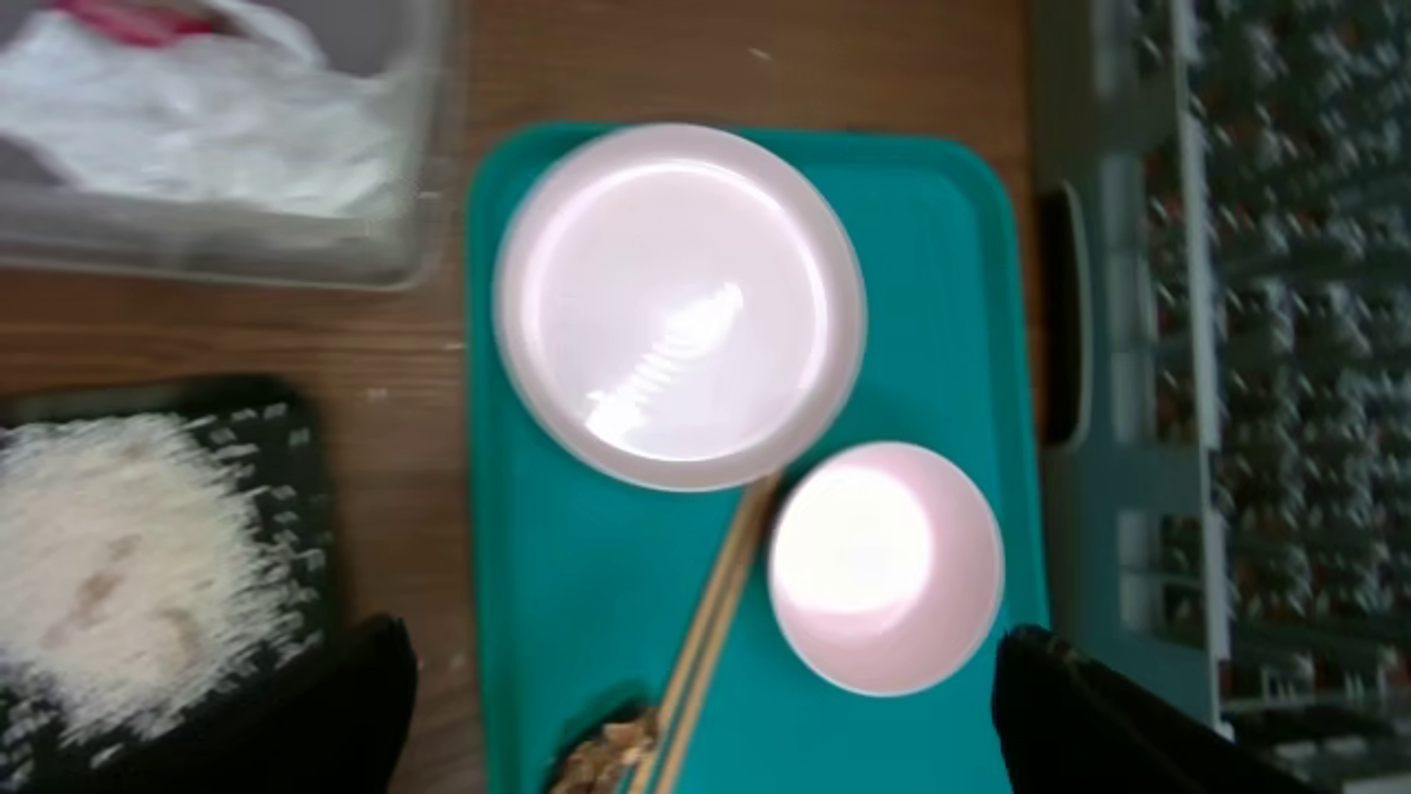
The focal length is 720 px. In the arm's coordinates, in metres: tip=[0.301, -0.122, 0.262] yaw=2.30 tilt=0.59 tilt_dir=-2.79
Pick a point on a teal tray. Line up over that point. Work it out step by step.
Teal tray: pixel (596, 548)
Where the gripper would land: (575, 514)
Gap right in the picture ≈ 0.011 m
Gap up in the picture ≈ -0.016 m
Picture right, in the arm's axes = (cos(yaw), sin(yaw)) = (cos(2.30), sin(2.30)) = (-0.666, 0.746)
Picture up, in the arm's axes = (-sin(yaw), cos(yaw)) = (-0.746, -0.666)
Move = gap right · picture right + gap up · picture up = 0.011 · (-0.666, 0.746) + (-0.016) · (-0.746, -0.666) = (0.005, 0.019) m
Target = tip + move = (0.301, -0.122) + (0.005, 0.019) = (0.306, -0.103) m
Distance to move = √(0.005² + 0.019²) = 0.01965 m
Lined up before the move (within 0.02 m)? 0.01965 < 0.02, so yes
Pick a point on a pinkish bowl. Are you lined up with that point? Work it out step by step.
Pinkish bowl: pixel (885, 550)
Where the gripper would land: (575, 514)
Gap right in the picture ≈ 0.165 m
Gap up in the picture ≈ -0.020 m
Picture right, in the arm's axes = (cos(yaw), sin(yaw)) = (cos(2.30), sin(2.30)) = (-0.666, 0.746)
Picture up, in the arm's axes = (-sin(yaw), cos(yaw)) = (-0.746, -0.666)
Move = gap right · picture right + gap up · picture up = 0.165 · (-0.666, 0.746) + (-0.020) · (-0.746, -0.666) = (-0.095, 0.136) m
Target = tip + move = (0.301, -0.122) + (-0.095, 0.136) = (0.206, 0.014) m
Distance to move = √((-0.095)² + 0.136²) = 0.166 m
Lined up (within 0.02 m)? 0.166 ≥ 0.02, so no
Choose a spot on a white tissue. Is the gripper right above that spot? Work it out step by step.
White tissue: pixel (217, 120)
Where the gripper would land: (575, 514)
Gap right in the picture ≈ -0.160 m
Gap up in the picture ≈ 0.172 m
Picture right, in the arm's axes = (cos(yaw), sin(yaw)) = (cos(2.30), sin(2.30)) = (-0.666, 0.746)
Picture up, in the arm's axes = (-sin(yaw), cos(yaw)) = (-0.746, -0.666)
Move = gap right · picture right + gap up · picture up = -0.160 · (-0.666, 0.746) + 0.172 · (-0.746, -0.666) = (-0.022, -0.234) m
Target = tip + move = (0.301, -0.122) + (-0.022, -0.234) = (0.279, -0.356) m
Distance to move = √((-0.022)² + (-0.234)²) = 0.235 m
Lined up (within 0.02 m)? 0.235 ≥ 0.02, so no
